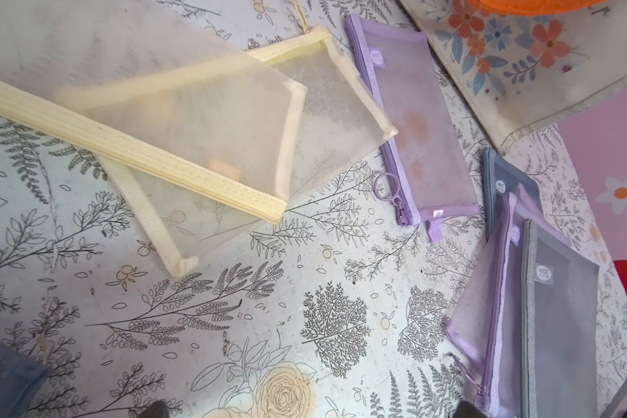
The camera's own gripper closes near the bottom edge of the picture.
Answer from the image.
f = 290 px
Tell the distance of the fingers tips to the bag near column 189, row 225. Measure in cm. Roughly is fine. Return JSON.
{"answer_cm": 13}

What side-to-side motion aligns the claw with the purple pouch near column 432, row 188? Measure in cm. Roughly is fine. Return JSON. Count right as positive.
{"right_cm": 12}

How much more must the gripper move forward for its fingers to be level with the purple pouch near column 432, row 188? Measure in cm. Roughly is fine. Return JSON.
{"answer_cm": 22}

